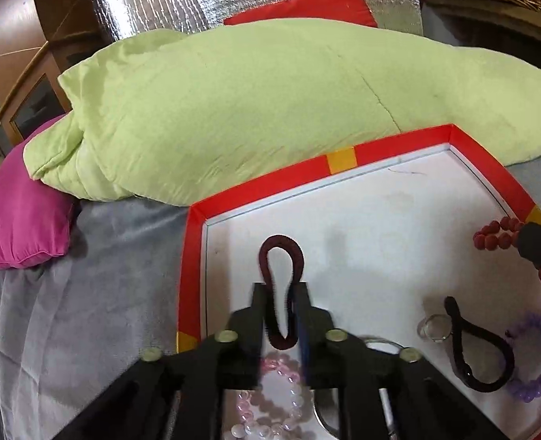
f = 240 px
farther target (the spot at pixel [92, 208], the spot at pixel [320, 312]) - the spot at pixel [92, 208]
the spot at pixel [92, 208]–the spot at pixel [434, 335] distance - 41cm
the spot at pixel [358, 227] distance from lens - 17cm
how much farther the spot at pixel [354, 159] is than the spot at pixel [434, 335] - 9cm
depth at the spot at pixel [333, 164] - 20cm
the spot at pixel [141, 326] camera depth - 18cm
